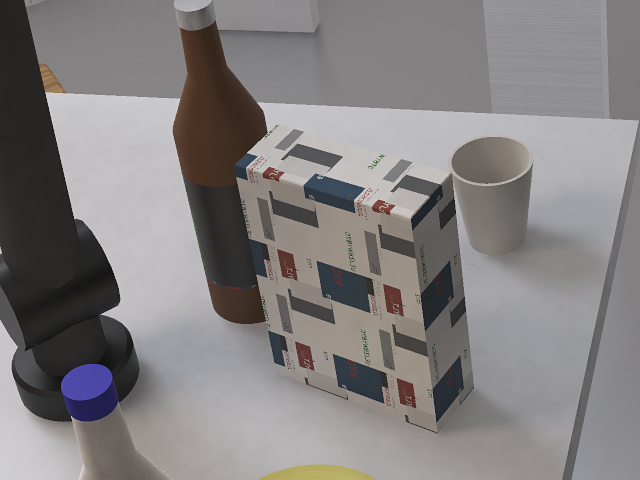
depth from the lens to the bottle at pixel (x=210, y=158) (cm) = 131
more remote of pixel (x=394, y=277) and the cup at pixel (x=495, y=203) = cup at pixel (x=495, y=203)
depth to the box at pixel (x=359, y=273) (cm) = 123
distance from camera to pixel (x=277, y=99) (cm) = 336
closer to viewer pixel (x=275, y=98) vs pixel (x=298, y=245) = pixel (x=298, y=245)
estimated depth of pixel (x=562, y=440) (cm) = 127
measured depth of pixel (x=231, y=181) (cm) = 133
